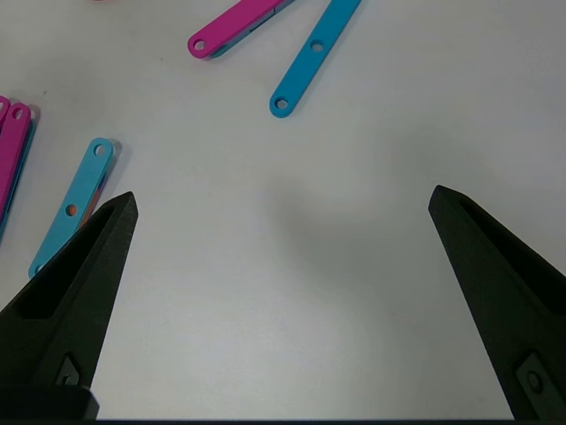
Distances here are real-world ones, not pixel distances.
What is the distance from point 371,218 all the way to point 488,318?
0.563ft

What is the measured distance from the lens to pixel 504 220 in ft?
0.852

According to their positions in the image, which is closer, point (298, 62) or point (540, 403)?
point (540, 403)

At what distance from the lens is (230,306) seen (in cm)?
26.5

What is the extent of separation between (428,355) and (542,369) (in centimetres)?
18.6

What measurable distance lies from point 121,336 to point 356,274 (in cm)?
17.3

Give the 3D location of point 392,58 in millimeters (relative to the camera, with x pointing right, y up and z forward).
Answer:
(79, 111, 285)

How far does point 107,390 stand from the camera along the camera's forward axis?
263mm

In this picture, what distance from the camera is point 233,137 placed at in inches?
11.23

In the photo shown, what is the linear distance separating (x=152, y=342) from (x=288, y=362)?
0.097 m

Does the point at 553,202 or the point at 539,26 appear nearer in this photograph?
the point at 553,202

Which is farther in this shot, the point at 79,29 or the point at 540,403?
the point at 79,29

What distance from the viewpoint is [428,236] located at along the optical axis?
0.859 ft

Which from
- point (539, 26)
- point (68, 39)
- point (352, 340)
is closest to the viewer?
point (352, 340)

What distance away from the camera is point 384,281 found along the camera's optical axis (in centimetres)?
25.9

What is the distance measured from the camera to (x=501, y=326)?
91mm

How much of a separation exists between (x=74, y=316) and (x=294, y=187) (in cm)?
20.8

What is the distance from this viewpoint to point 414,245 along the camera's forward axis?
261 mm

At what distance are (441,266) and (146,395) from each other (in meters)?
0.220

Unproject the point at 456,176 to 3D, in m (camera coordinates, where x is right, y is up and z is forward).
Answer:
(0.115, 0.024, 0.267)

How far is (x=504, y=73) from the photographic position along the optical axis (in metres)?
0.276

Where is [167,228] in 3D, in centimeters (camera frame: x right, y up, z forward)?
(-8.6, -1.2, 27.9)

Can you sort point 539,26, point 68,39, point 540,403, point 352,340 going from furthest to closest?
point 68,39, point 539,26, point 352,340, point 540,403
